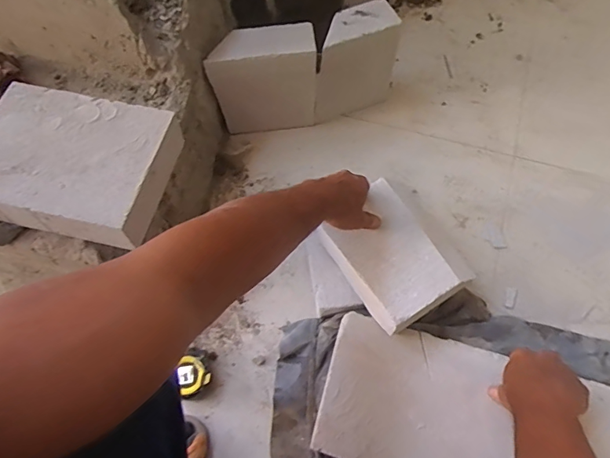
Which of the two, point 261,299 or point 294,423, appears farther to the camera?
point 261,299

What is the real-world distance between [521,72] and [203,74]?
696 mm

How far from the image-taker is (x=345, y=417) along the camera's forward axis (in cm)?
59.3

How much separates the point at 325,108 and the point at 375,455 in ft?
2.066

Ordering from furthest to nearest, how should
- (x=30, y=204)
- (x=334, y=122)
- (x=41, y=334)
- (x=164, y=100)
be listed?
(x=334, y=122), (x=164, y=100), (x=30, y=204), (x=41, y=334)

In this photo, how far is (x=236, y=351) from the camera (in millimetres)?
711

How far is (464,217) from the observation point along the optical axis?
2.679 feet

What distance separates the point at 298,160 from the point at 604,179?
0.580 metres

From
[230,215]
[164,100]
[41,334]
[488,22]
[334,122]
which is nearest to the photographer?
[41,334]

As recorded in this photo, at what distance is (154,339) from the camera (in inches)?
10.65

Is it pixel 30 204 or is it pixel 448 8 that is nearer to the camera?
pixel 30 204

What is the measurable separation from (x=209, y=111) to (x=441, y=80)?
51.4 cm

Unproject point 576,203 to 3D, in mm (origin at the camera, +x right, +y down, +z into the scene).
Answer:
(503, -47, 819)

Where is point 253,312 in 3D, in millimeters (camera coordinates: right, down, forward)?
(-91, 146, 743)

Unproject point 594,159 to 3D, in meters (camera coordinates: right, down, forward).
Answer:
(0.559, -0.134, 0.854)

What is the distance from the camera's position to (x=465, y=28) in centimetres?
102.8

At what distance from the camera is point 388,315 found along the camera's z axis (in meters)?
0.586

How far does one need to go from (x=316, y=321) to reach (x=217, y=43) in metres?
0.524

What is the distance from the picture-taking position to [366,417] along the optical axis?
1.949 ft

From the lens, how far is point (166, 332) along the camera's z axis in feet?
0.909

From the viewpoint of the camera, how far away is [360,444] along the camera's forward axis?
22.86 inches

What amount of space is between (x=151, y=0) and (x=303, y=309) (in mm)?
558
